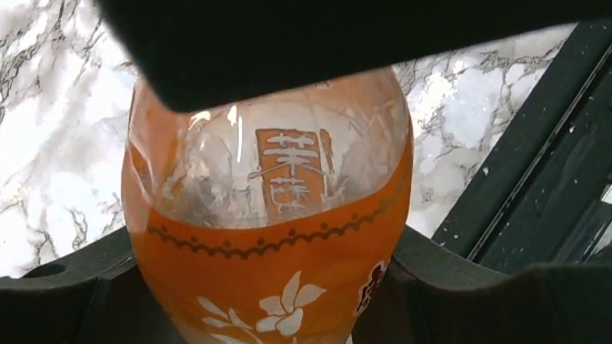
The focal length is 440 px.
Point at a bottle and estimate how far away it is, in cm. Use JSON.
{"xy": [264, 203], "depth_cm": 6.6}
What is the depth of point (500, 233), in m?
0.31
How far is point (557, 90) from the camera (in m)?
0.31
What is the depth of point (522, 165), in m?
0.31
